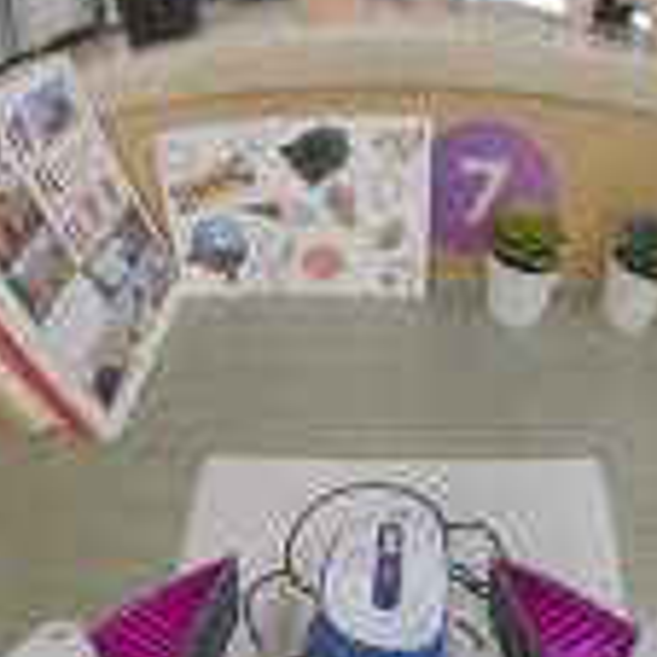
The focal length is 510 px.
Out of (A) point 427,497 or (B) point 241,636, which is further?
(A) point 427,497

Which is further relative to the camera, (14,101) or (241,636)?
(14,101)

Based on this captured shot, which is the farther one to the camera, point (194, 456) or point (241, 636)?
point (194, 456)

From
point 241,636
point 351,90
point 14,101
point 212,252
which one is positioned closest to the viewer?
point 241,636

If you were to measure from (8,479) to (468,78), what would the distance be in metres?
0.441

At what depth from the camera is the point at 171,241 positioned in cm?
43.1

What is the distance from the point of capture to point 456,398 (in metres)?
0.343

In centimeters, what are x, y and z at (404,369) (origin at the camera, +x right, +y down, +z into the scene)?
(5.5, 2.9, 36.6)

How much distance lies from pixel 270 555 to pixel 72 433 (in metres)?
0.184

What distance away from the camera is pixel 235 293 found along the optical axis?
44.1 centimetres

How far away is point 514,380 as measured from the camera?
35.0cm

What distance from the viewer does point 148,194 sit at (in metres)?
0.401

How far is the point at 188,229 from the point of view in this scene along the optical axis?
1.342 ft

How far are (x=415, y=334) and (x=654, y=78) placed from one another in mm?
276

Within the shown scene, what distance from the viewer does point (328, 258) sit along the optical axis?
413mm

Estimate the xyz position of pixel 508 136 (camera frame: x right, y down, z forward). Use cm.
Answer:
(13.0, -14.4, 34.0)

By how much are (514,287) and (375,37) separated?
20.6 cm

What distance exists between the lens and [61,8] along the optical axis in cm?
46.0

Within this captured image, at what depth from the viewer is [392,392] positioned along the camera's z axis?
0.351 m

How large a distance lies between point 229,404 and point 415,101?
0.252 metres

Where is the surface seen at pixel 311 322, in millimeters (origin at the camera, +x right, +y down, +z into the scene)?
(-14, -5, 410)

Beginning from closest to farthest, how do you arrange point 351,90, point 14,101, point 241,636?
point 241,636 → point 14,101 → point 351,90

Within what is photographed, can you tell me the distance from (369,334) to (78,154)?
0.866 ft
